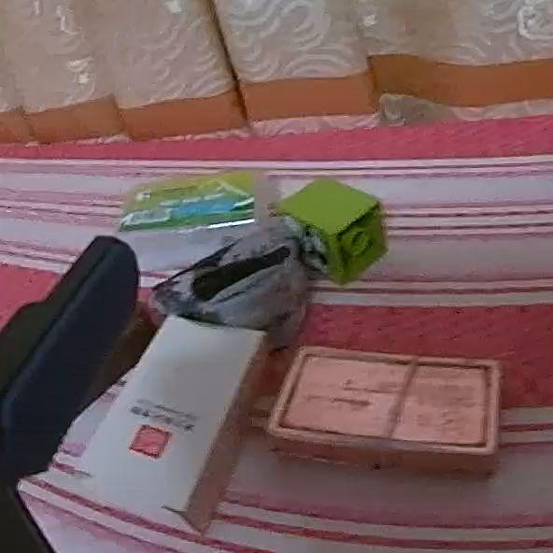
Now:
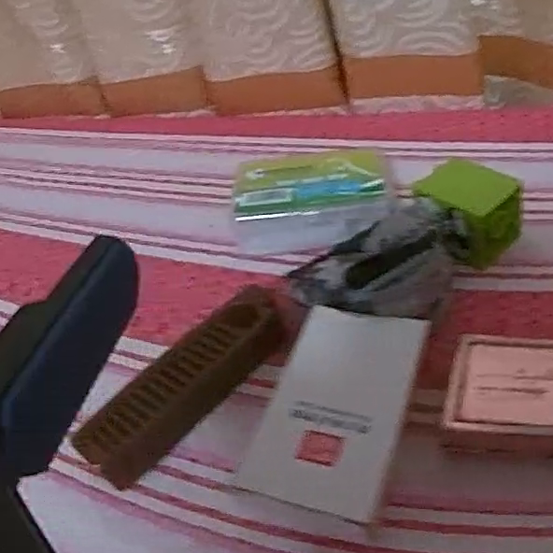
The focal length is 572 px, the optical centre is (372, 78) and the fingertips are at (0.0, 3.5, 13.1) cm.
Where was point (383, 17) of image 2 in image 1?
[269, 42]
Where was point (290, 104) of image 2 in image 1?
[195, 128]
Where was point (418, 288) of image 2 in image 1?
[263, 301]
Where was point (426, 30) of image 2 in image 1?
[311, 53]
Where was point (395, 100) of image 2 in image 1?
[292, 121]
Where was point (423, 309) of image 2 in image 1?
[269, 321]
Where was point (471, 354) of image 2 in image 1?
[305, 365]
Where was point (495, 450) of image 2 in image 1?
[320, 457]
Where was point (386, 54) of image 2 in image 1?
[276, 78]
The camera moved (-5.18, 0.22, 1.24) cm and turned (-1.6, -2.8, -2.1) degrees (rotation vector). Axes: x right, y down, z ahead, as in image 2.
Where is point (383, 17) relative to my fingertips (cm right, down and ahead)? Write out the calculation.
In image 1: (269, 42)
Lens distortion: small
Without the rotation = (269, 42) rotated by (1.6, 2.8, 2.1) degrees = (299, 23)
Disparity in x = 299 − 383 = -84 px
Pixels from centre = 299 − 372 = -73 px
Depth = (focal length × move right − pixels from centre × move ahead) / disparity = (572 × (-5.18) − (-73) × 1.24) / (-84) = (-2962.96 − (-90.52)) / (-84) = -2872.44 / (-84) = 34.2 cm
Right of the camera = (x − centre x) × depth / focal length = (383 − 372) × 34.2 / 572 = 0.7 cm
Down from the camera = (y − centre y) × depth / focal length = (17 − 78) × 34.2 / 572 = -3.6 cm
From the fingertips = (right, down, depth) − fingertips = (0.7, -3.6, 34.2) − (0.0, 3.5, 13.1) = (0.7, -7.1, 21.1) cm
Is that point where the fingertips would close? no
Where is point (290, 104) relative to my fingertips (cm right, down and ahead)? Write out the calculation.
In image 1: (195, 128)
Lens distortion: too large to triangulate
Estimated depth ≈ 38.8 cm
Right of the camera = (x − centre x) × depth / focal length = (290 − 372) × 38.8 / 572 = -5.6 cm
Down from the camera = (y − centre y) × depth / focal length = (104 − 78) × 38.8 / 572 = 1.8 cm
From the fingertips = (right, down, depth) − fingertips = (-5.6, 1.8, 38.8) − (0.0, 3.5, 13.1) = (-5.6, -1.7, 25.7) cm
Is that point where the fingertips would close? no
